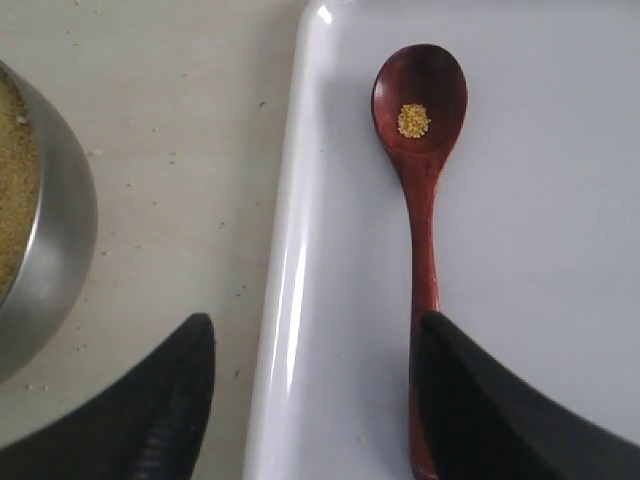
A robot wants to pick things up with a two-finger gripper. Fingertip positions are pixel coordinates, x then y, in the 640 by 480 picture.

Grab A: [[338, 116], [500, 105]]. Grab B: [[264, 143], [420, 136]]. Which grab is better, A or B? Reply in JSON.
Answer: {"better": "A", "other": "finger_hits_object"}

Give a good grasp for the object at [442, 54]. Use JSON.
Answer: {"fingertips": [[340, 131], [497, 133]]}

